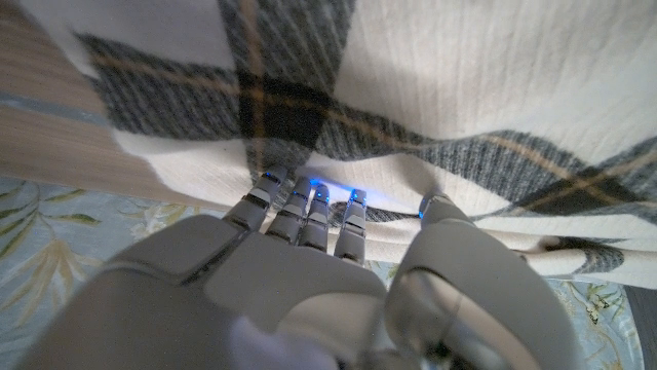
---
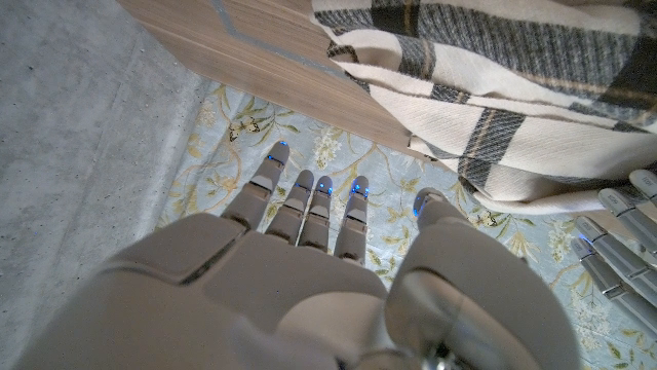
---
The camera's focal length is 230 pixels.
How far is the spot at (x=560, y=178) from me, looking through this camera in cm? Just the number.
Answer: 25.3
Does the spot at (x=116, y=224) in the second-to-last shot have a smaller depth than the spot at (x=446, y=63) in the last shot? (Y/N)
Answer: N.
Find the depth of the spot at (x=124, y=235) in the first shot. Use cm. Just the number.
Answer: 35.0
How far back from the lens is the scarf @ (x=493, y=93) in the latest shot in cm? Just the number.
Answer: 22.3
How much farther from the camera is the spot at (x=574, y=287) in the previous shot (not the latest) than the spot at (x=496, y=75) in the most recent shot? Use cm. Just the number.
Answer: 47.8
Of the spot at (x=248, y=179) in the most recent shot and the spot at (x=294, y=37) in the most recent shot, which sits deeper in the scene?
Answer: spot at (x=248, y=179) in the most recent shot
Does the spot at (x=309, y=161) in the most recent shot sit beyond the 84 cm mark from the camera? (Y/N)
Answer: N.
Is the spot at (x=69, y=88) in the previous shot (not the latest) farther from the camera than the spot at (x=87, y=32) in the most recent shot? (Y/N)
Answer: N.
